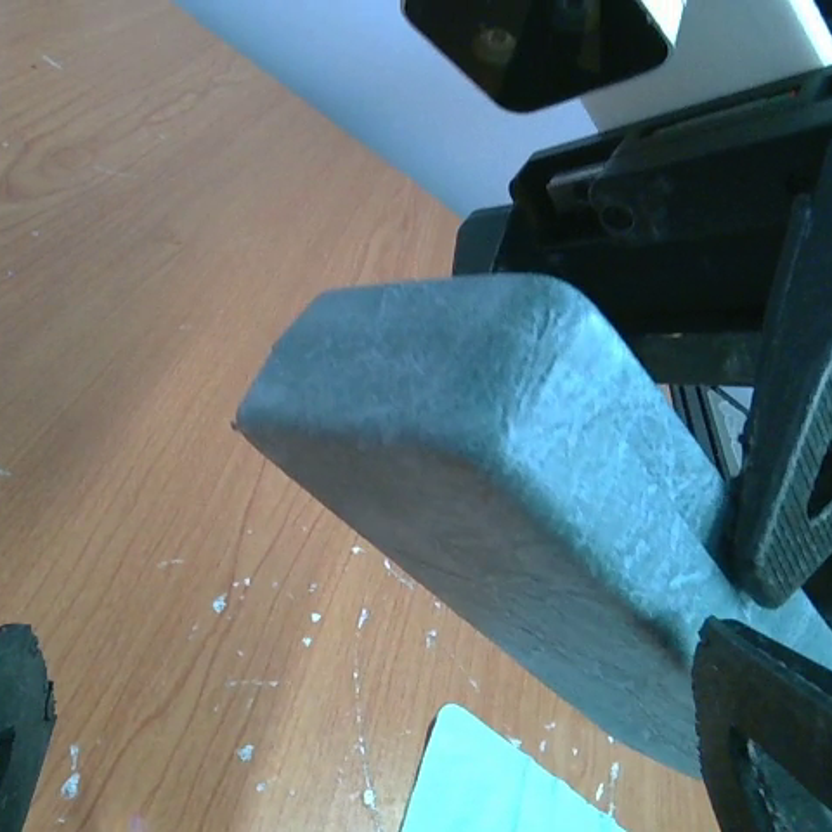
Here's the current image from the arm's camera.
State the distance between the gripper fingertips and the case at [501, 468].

about 1.4 in

